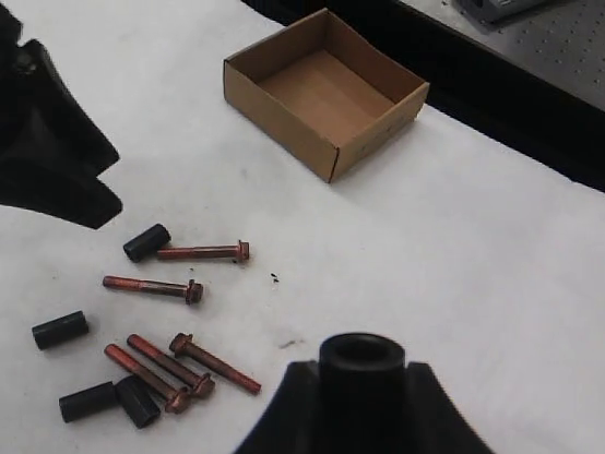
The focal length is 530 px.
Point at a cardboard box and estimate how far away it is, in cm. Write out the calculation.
Pixel: (279, 115)
Endpoints: (262, 39), (387, 141)
Size in the image = √((387 − 262)² + (141 − 39)²) = 161 px
Actual size ≈ 16.0 cm
Distance from the camera = focal length × actual size / size in the image = 530 × 16.0 / 161 = 52.7 cm
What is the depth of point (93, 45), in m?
0.534
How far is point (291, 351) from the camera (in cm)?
42.7
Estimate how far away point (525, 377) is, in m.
0.468
